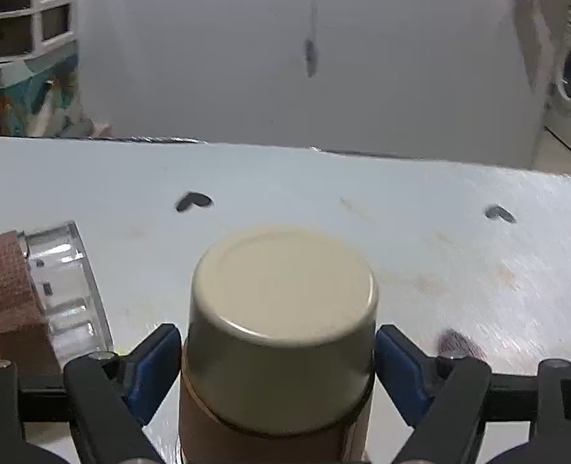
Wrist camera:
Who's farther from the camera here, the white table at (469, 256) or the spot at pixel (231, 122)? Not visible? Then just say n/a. The spot at pixel (231, 122)
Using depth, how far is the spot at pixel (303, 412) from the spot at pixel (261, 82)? 97.4cm
